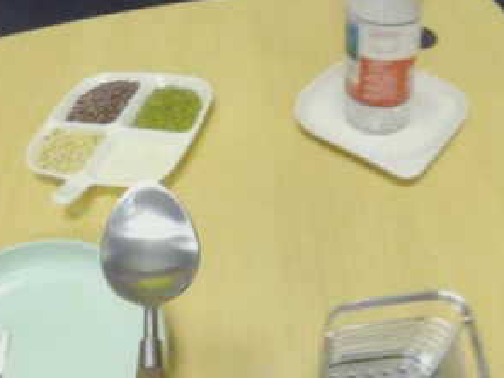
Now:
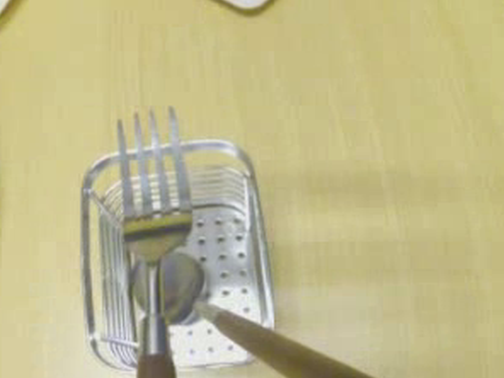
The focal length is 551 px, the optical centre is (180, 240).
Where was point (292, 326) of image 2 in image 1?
out of view
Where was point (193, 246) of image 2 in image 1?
out of view
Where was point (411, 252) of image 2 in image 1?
out of view
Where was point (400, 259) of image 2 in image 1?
out of view
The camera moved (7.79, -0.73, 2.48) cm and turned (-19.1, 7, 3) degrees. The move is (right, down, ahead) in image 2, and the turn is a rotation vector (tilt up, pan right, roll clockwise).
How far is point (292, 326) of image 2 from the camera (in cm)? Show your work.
Same point in image 1: out of view, so can't triangulate
Depth ≈ 30.3 cm
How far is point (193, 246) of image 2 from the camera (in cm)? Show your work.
Same point in image 1: out of view, so can't triangulate
Depth ≈ 32.1 cm
